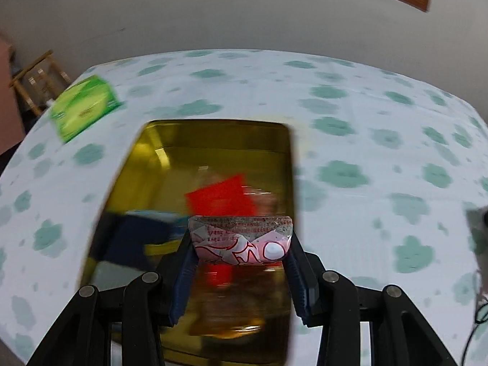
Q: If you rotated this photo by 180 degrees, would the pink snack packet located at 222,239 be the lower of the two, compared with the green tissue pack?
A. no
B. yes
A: A
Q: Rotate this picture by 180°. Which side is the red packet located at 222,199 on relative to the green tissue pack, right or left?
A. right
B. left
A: B
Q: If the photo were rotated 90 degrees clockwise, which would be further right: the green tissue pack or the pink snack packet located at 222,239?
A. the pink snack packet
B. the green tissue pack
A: B
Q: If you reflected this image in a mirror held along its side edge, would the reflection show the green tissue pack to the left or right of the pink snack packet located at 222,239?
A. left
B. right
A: B
